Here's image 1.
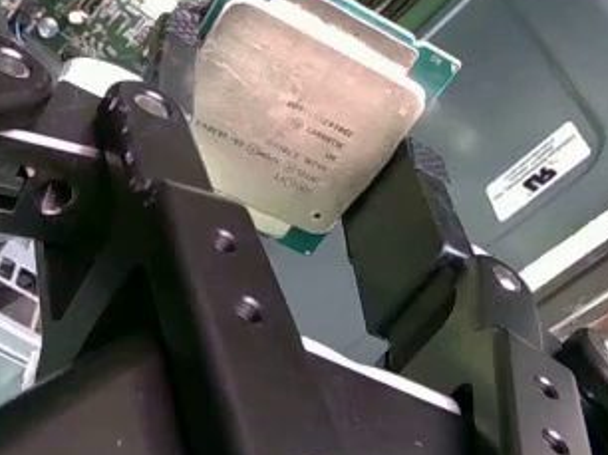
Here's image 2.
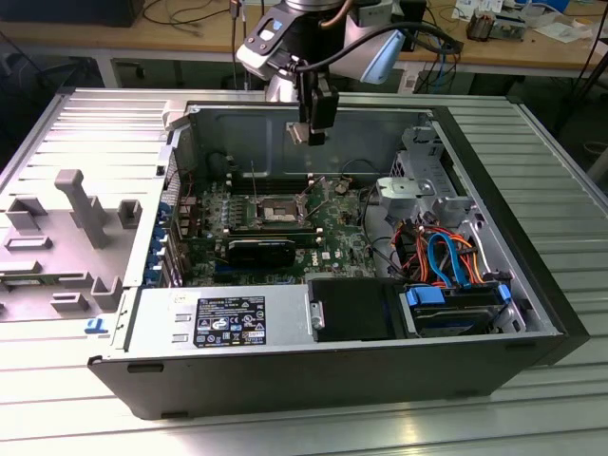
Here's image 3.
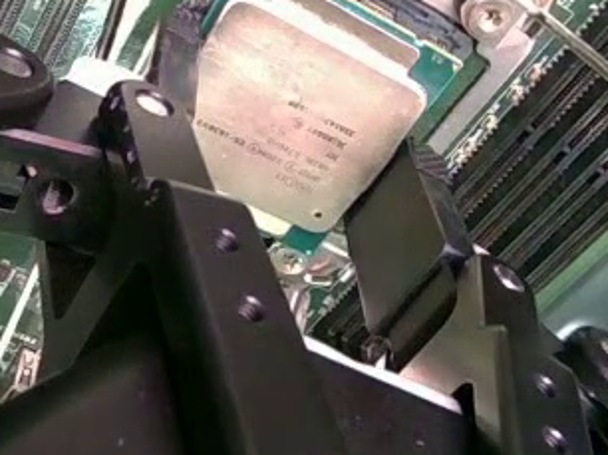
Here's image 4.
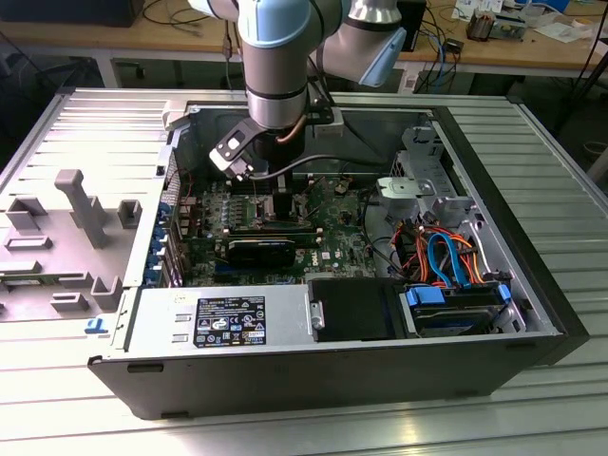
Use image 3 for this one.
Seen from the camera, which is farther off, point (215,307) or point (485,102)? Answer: point (485,102)
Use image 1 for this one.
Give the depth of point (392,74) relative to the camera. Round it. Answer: 0.14 meters
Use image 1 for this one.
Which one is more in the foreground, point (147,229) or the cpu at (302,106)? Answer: point (147,229)
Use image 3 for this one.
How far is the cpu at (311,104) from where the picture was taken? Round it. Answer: 0.15 meters
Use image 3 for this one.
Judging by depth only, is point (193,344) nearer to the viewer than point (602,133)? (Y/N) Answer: Y
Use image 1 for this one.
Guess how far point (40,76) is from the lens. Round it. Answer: 0.11 meters
